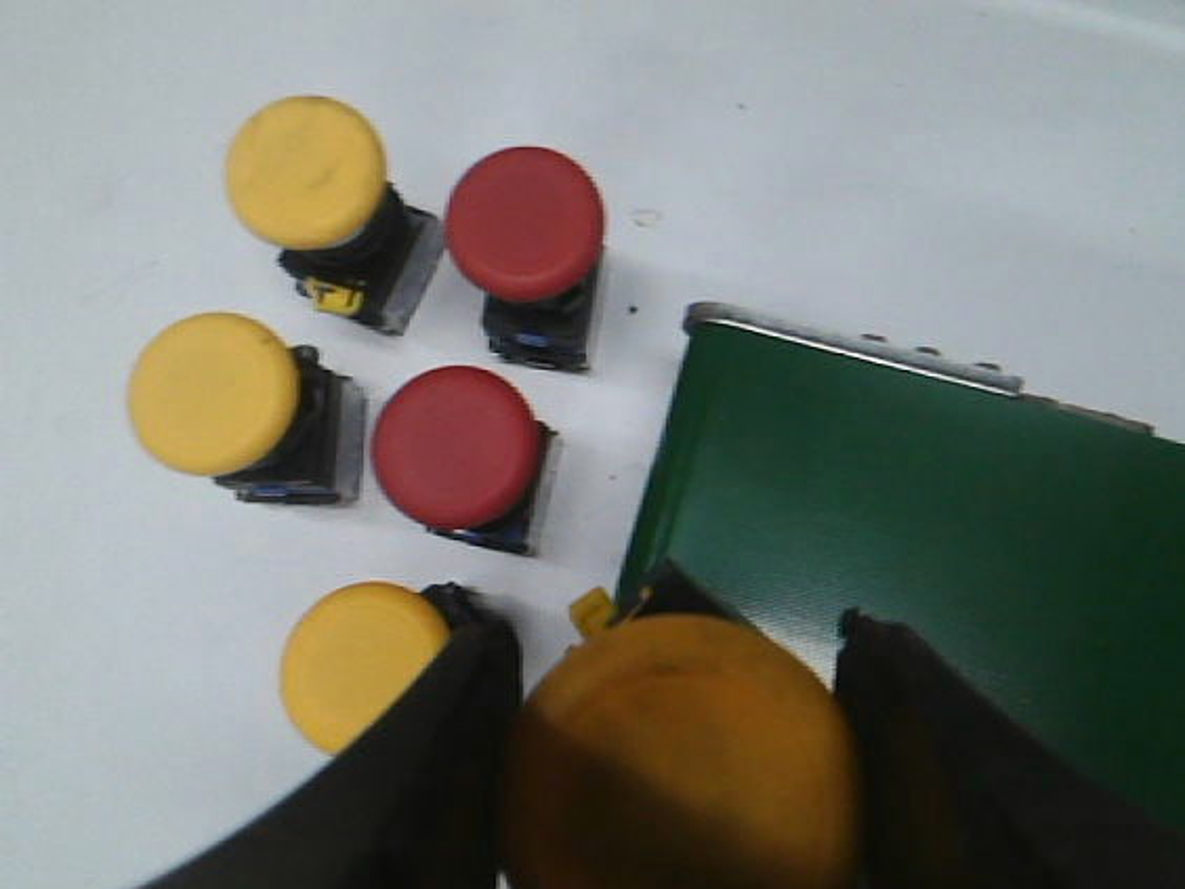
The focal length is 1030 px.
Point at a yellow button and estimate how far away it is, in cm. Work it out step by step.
Position in the image: (679, 810)
Opposite edges: (503, 809), (858, 809)
Size in the image = 858 - 503 = 355 px
Actual size ≈ 3.4 cm
Depth = focal length · actual size / size in the image = 1030 · 3.4 / 355 = 9.9 cm
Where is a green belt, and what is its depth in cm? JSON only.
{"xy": [1011, 568], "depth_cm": 24.0}
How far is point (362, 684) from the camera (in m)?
0.229
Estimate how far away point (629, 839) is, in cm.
9.8
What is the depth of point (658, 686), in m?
0.102
